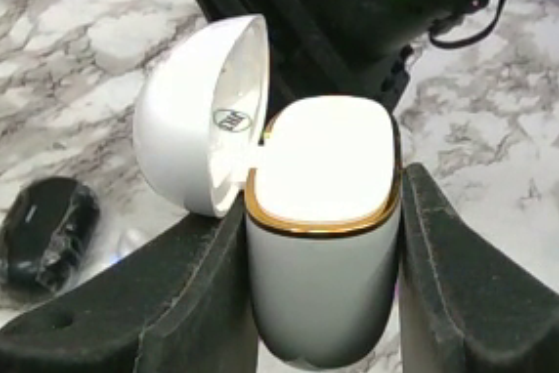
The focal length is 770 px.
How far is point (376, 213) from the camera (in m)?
0.104
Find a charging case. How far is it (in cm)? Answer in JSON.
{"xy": [317, 174], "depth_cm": 11.2}
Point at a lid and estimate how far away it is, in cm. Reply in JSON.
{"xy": [200, 110], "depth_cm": 10.2}
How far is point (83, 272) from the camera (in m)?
0.356
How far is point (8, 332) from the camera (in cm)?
7.0
